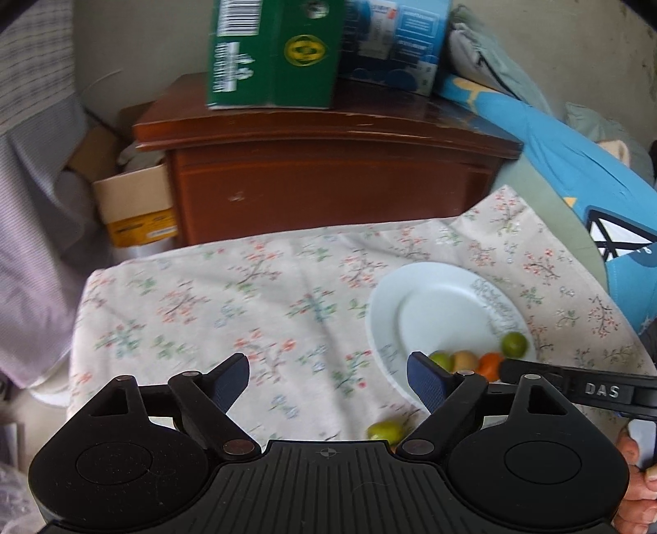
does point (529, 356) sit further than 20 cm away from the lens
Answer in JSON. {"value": true}
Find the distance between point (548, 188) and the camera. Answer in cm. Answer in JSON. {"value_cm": 33.9}
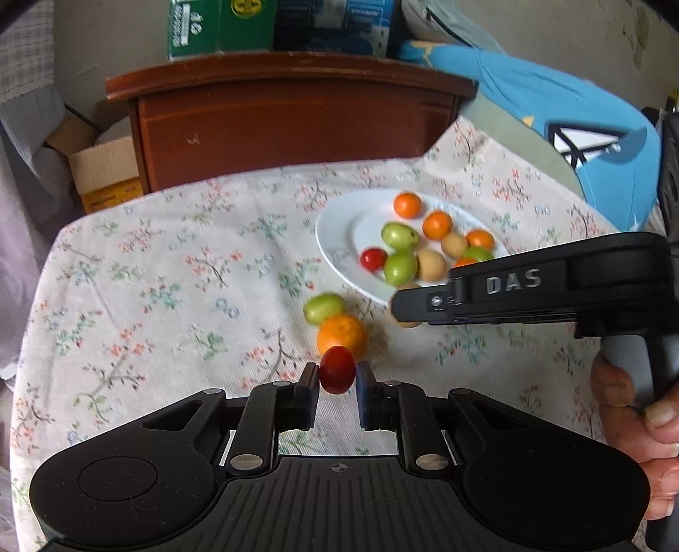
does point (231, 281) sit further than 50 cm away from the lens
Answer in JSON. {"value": false}
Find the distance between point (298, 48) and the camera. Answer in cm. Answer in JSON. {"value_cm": 46.6}
